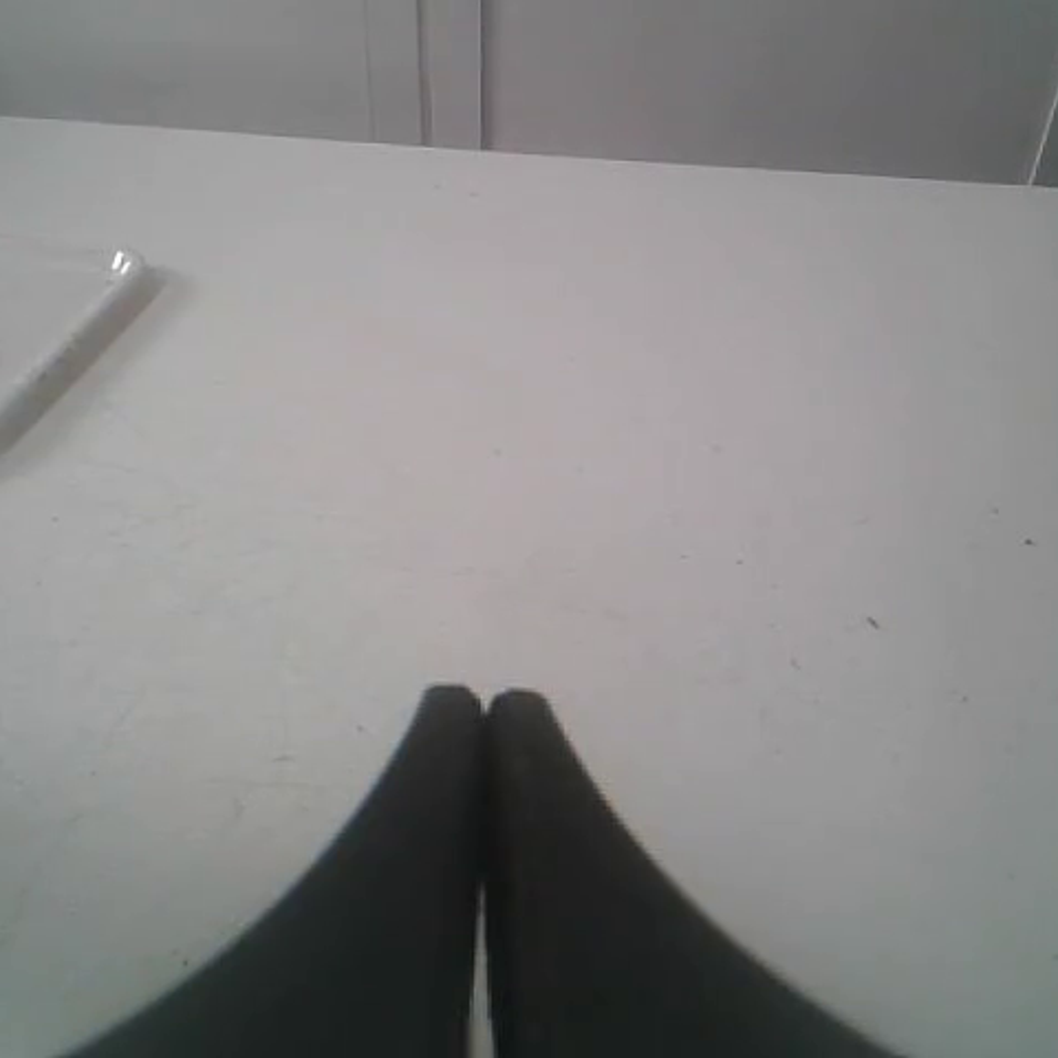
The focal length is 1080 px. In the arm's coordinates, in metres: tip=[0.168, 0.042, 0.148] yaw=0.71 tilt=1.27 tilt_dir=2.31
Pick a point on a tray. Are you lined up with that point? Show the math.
Tray: pixel (49, 378)
Going straight down, the gripper lands: below the picture
Gap right in the picture ≈ -0.193 m
Gap up in the picture ≈ 0.327 m
Picture right, in the arm's axes = (cos(yaw), sin(yaw)) = (cos(0.71), sin(0.71)) = (0.758, 0.652)
Picture up, in the arm's axes = (-sin(yaw), cos(yaw)) = (-0.652, 0.758)
Move = gap right * picture right + gap up * picture up = -0.193 * (0.758, 0.652) + 0.327 * (-0.652, 0.758) = (-0.359, 0.122) m
Target = tip + move = (0.168, 0.042) + (-0.359, 0.122) = (-0.191, 0.164) m
Distance to move = sqrt((-0.359)^2 + 0.122^2) = 0.379 m
Lined up (within 0.02 m)? 0.379 >= 0.02, so no
